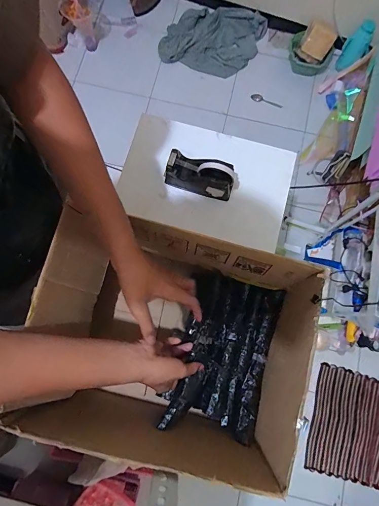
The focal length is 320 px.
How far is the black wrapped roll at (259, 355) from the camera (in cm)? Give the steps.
Opposite edges: (268, 289), (239, 443)
True size across the view ≈ 29.8 cm
Size in the image = √((268 - 239)² + (443 - 289)²) = 157 px
Distance = focal length · true size / size in the image = 320 · 29.8 / 157 = 60.7 cm
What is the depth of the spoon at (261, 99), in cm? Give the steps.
Opposite edges: (250, 97), (282, 105)
True size across the view ≈ 17.0 cm
Size in the image = √((282 - 250)² + (105 - 97)²) = 33 px
Distance = focal length · true size / size in the image = 320 · 17.0 / 33 = 164.8 cm
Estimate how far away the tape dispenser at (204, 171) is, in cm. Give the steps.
Opposite edges: (165, 167), (234, 184)
True size across the view ≈ 16.2 cm
Size in the image = √((234 - 165)² + (184 - 167)²) = 71 px
Distance = focal length · true size / size in the image = 320 · 16.2 / 71 = 73.0 cm
